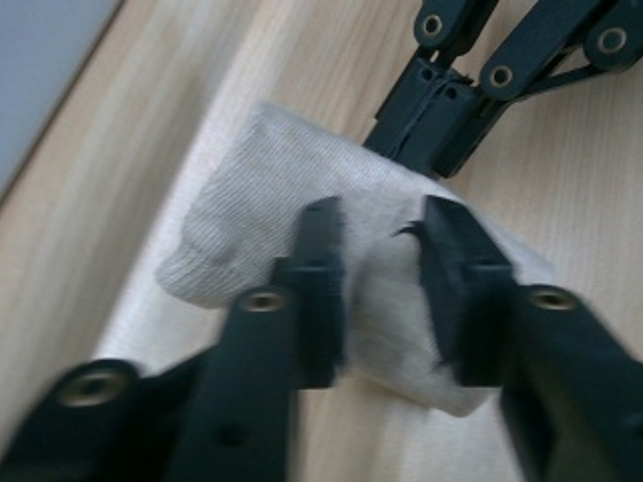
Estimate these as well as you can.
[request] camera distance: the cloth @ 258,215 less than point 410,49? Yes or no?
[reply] yes
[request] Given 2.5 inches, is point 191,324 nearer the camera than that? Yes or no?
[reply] no
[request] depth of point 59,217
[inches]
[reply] 5.5
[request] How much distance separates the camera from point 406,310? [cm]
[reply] 9.0
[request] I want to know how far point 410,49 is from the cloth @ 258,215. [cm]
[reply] 10.9
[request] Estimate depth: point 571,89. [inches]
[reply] 6.5
